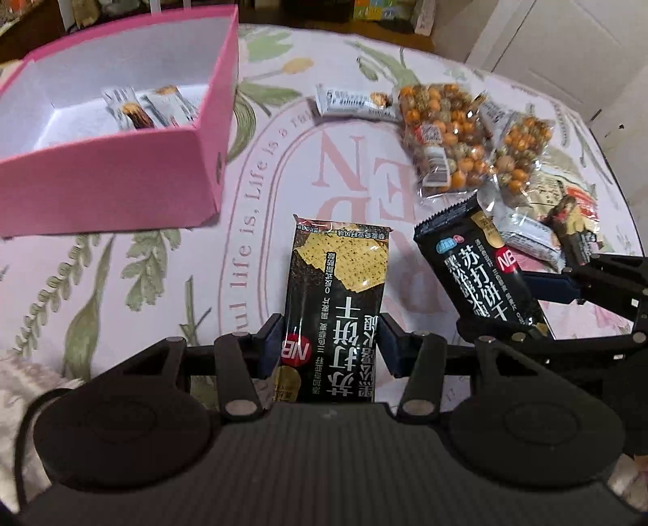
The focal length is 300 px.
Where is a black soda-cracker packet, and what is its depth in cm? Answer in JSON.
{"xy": [338, 261], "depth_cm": 15.3}
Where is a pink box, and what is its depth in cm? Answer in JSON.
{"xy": [73, 172], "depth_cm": 14.1}
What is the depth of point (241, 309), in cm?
21.6
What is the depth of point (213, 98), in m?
0.170
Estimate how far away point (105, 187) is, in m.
0.164
